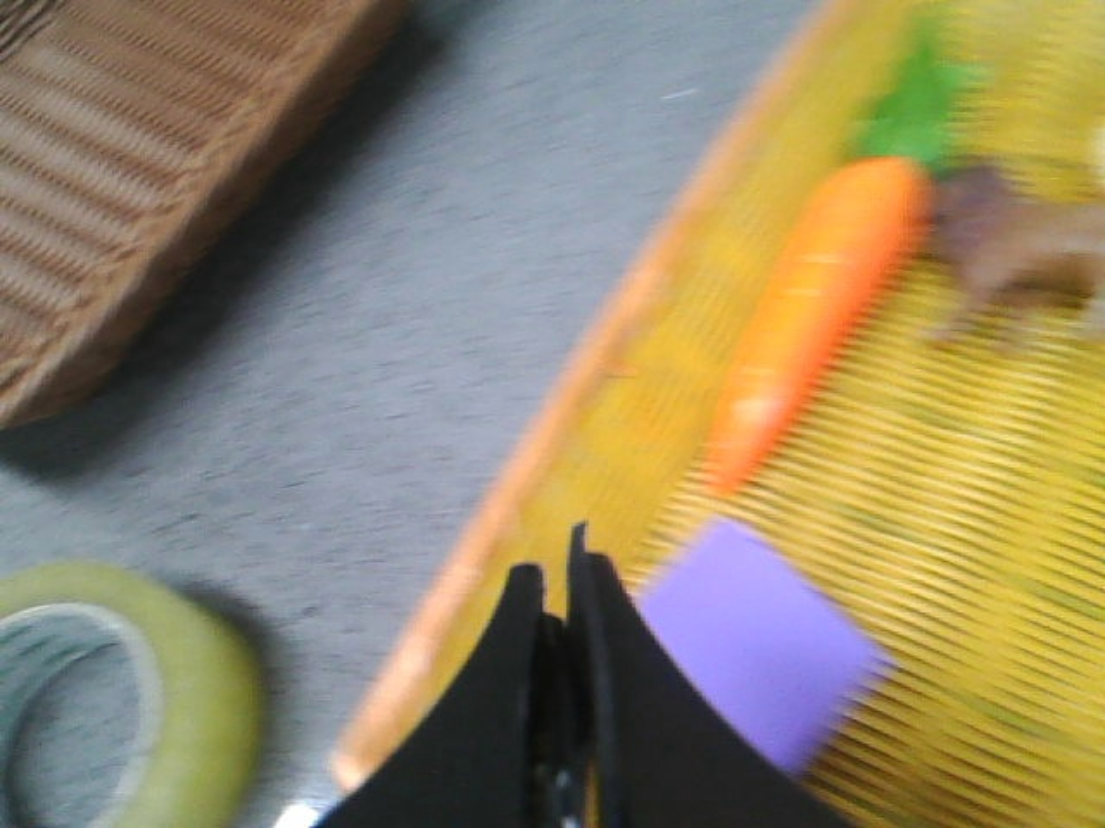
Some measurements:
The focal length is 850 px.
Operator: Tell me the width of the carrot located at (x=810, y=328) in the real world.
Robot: approx. 4.0 centimetres
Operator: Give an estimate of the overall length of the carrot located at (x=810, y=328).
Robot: approx. 17.4 centimetres
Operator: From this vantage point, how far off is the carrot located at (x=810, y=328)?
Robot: approx. 31.7 centimetres
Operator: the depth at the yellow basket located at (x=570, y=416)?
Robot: approx. 27.9 centimetres
